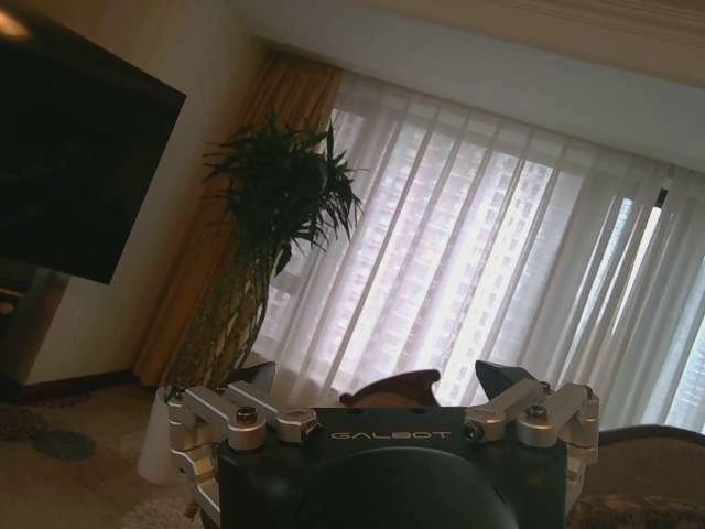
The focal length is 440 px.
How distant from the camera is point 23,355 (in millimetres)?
2040

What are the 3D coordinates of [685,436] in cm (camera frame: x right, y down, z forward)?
(127.4, 64.7, 165.5)

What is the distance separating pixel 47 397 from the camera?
7.048 ft

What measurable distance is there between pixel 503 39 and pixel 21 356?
8.393ft

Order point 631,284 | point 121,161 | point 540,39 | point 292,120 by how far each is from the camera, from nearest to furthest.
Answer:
point 540,39 → point 121,161 → point 631,284 → point 292,120

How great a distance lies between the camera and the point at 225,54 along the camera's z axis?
7.923 feet

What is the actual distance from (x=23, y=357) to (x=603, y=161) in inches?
124.24

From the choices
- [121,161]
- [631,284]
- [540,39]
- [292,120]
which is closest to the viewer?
[540,39]

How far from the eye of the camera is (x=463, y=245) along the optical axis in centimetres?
251.3

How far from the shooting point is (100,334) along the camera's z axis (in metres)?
2.347

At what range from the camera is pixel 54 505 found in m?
1.521

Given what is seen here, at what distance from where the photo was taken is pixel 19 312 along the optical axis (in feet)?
6.718

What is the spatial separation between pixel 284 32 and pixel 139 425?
7.377 feet

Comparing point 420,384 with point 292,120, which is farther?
point 292,120

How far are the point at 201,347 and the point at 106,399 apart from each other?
82.5 centimetres

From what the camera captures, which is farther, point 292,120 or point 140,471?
point 292,120

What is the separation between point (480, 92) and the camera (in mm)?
2213

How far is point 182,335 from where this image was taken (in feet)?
8.565

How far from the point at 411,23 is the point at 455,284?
135.4cm

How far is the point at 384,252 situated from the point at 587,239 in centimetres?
113.1

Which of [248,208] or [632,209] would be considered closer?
[248,208]

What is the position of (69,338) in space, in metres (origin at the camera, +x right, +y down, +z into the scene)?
(-1.426, 0.352, 2.163)

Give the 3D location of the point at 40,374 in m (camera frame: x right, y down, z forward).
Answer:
(-1.511, 0.507, 2.073)
